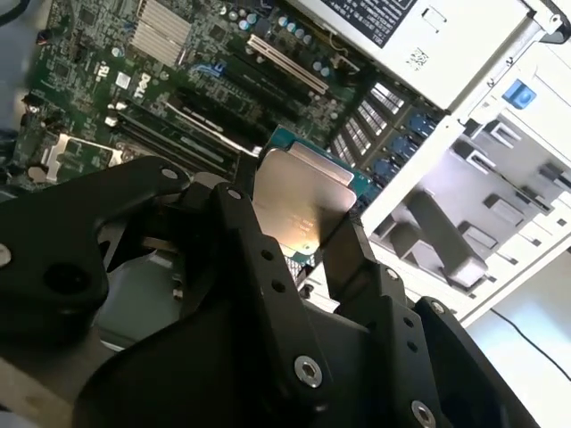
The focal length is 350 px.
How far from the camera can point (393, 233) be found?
469mm

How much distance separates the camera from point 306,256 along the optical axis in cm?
16.0

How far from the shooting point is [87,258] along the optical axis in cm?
6.7

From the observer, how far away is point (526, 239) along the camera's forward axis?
0.49 meters

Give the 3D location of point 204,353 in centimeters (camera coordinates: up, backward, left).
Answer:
(-2.7, -6.7, 1.5)

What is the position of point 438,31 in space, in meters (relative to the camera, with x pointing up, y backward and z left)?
(0.104, -0.199, -0.088)

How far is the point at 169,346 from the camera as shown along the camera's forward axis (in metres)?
0.06

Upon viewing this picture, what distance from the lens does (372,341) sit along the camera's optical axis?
0.09 m

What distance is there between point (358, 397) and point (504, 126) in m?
0.40

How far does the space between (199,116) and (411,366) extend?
270 mm

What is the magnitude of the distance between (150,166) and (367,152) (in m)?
0.22

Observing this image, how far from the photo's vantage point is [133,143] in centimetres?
38.1

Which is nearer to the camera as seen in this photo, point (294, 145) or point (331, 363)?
point (331, 363)

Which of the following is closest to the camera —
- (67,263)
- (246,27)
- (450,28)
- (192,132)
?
(67,263)

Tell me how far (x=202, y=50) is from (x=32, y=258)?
32.3 centimetres

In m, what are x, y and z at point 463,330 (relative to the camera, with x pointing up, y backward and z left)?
(-0.036, -0.106, -0.054)

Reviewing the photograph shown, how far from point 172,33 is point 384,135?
0.707ft

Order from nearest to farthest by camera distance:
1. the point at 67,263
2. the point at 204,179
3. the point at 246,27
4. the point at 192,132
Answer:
1. the point at 67,263
2. the point at 204,179
3. the point at 246,27
4. the point at 192,132

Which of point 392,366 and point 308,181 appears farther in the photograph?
point 308,181

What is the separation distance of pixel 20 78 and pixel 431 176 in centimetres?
46.6

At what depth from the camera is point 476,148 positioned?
15.53 inches

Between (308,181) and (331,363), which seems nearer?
(331,363)

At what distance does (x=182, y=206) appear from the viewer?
0.336ft
